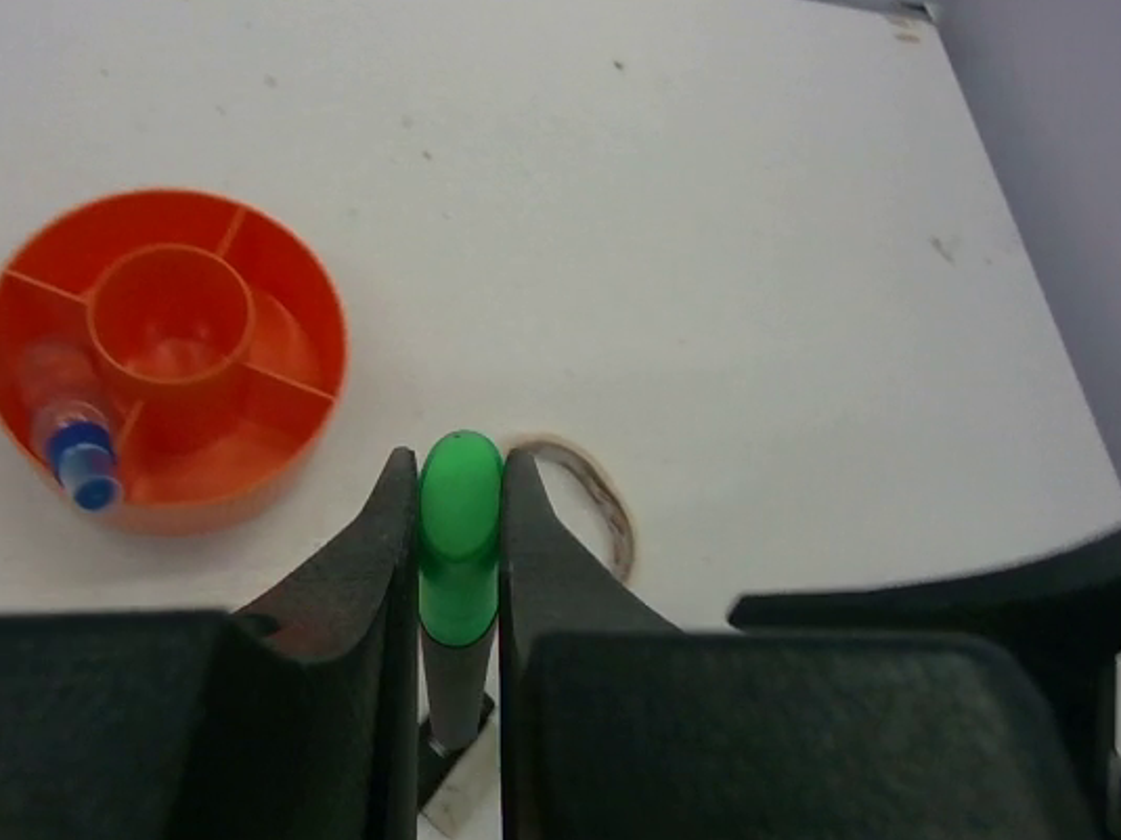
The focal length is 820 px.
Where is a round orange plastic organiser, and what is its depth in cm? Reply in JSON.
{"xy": [208, 319], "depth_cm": 37.1}
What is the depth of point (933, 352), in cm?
62.5
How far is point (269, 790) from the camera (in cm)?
5.3
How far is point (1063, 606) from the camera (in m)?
0.192
